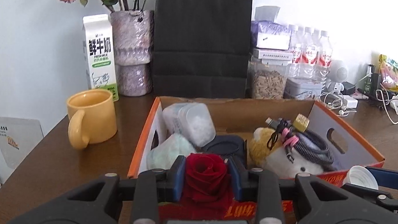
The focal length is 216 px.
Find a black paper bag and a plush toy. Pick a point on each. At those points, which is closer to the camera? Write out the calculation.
Black paper bag: pixel (202, 36), depth ≈ 53.2 cm
Plush toy: pixel (281, 157), depth ≈ 25.9 cm
Comparison: 25.9 < 53.2
Closer: plush toy
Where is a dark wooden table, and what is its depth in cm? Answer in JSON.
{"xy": [383, 129], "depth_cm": 44.8}
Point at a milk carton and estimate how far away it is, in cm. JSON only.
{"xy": [100, 57], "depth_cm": 47.7}
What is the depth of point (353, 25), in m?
0.628
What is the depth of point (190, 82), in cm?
57.4
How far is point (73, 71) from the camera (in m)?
0.638
